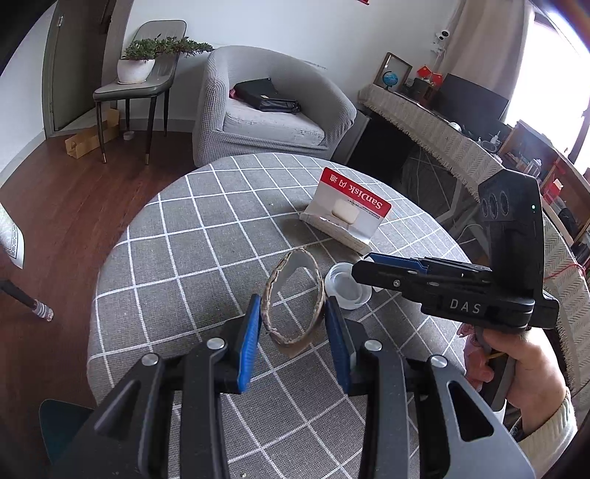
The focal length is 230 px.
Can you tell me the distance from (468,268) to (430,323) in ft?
0.227

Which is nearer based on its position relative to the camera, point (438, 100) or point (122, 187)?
point (122, 187)

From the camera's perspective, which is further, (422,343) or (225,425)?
(422,343)

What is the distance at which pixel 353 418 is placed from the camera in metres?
0.111

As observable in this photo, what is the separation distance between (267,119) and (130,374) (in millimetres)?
997

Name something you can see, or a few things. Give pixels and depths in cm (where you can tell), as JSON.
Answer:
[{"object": "chair", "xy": [136, 88], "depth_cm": 68.4}, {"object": "long desk", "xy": [435, 129], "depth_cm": 82.0}, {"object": "grey armchair", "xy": [276, 127], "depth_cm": 87.5}, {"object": "torn red-and-white card package", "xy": [347, 210], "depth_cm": 22.4}, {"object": "cup", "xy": [347, 289], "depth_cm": 18.3}, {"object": "brown cardboard ring", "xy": [273, 284]}]

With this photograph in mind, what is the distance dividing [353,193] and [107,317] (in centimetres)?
22.7

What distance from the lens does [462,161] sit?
2.305 feet

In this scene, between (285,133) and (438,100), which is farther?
(438,100)

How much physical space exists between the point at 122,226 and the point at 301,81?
115.5 cm

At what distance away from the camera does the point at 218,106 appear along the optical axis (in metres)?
0.708

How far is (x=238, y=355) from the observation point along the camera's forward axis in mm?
73

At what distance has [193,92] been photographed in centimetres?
109.7

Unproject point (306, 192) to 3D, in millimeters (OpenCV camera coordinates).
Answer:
(16, -60, 261)

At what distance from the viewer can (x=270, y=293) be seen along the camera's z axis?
0.137 metres

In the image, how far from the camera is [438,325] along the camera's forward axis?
0.618 ft

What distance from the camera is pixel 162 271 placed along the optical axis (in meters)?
0.140

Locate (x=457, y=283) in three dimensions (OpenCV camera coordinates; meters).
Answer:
(0.106, 0.026, 0.117)
